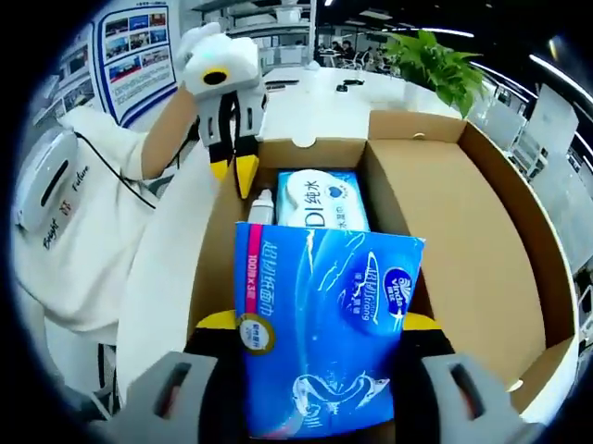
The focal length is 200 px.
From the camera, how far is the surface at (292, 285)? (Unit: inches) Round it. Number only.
3
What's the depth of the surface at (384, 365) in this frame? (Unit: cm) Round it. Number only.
7
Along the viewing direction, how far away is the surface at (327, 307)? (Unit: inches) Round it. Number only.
3
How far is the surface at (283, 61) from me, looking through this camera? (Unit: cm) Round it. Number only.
172
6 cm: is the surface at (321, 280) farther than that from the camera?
yes
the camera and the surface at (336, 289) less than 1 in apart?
no
